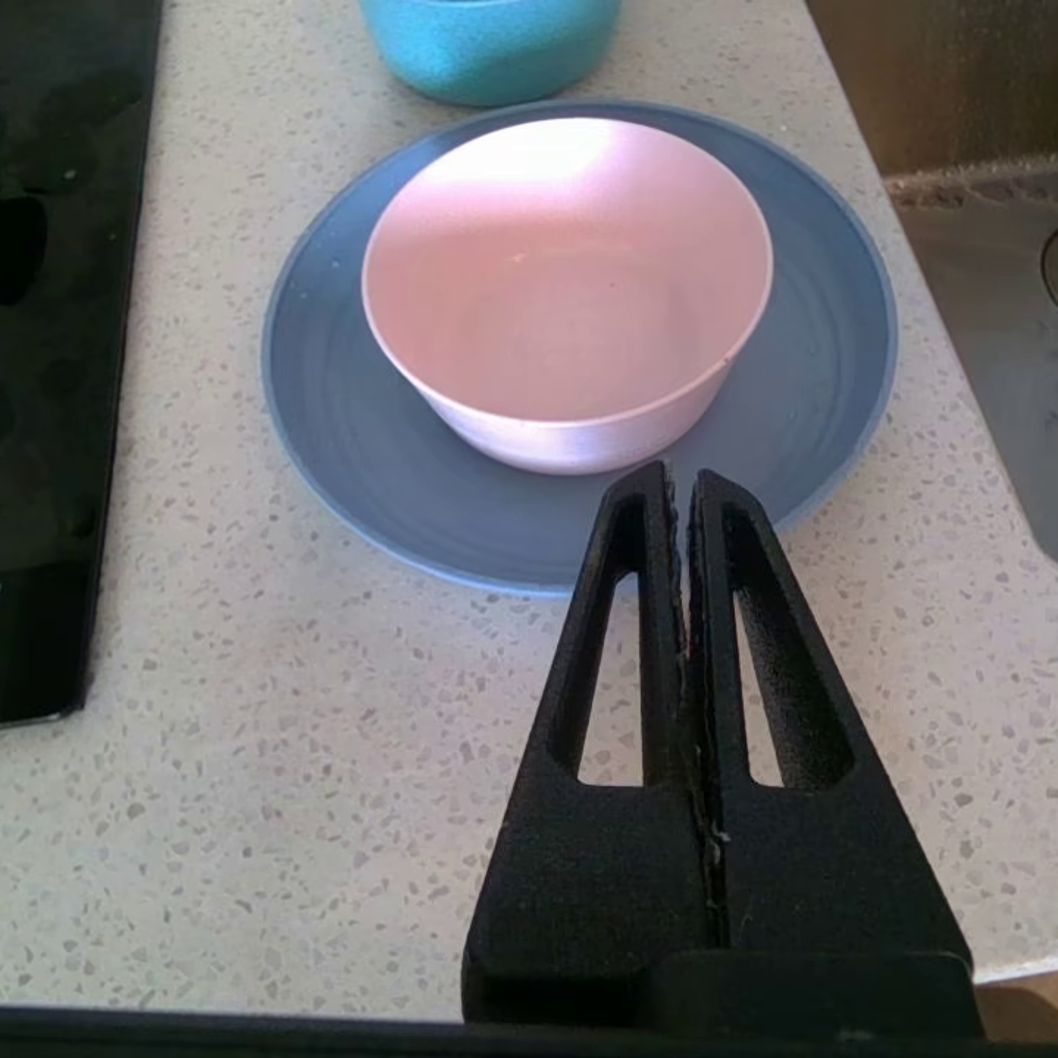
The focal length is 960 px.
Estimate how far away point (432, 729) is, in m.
0.278
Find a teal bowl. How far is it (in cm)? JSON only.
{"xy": [487, 53], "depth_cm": 34.1}
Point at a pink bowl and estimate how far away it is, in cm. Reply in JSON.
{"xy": [565, 281], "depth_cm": 30.3}
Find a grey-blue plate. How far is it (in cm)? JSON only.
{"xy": [487, 523], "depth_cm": 26.5}
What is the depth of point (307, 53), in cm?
39.9
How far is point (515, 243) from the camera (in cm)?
30.6
